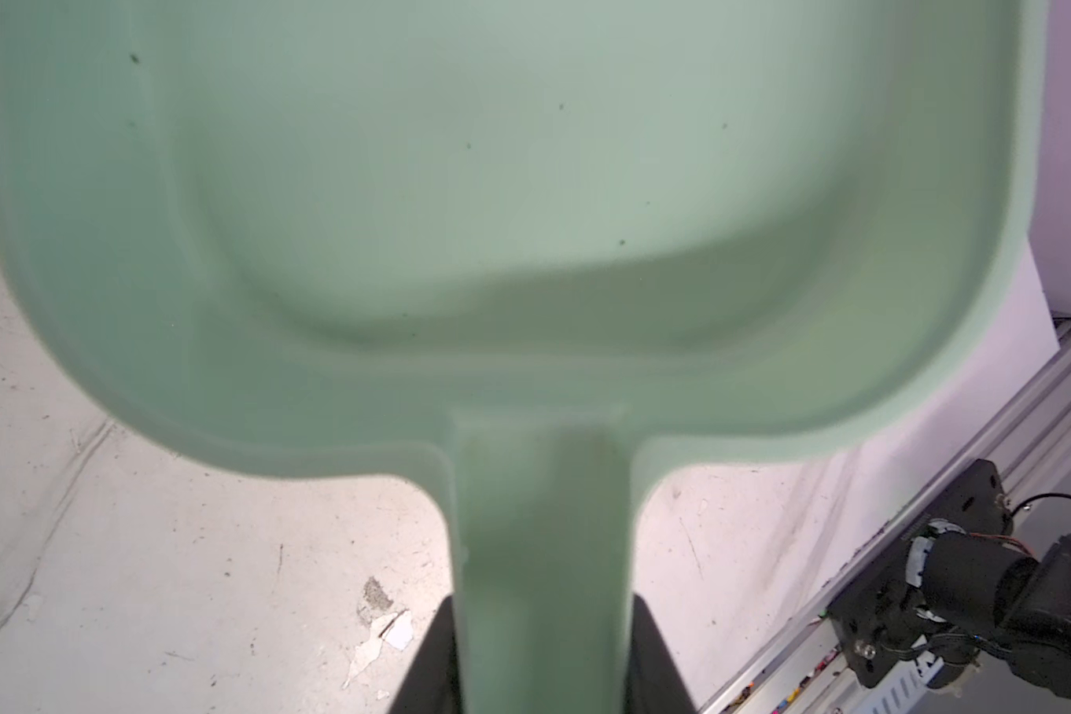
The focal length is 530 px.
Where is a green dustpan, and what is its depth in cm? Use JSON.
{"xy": [541, 146], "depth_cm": 9.2}
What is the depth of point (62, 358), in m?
0.066
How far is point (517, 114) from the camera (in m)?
0.091
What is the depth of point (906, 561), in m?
0.404
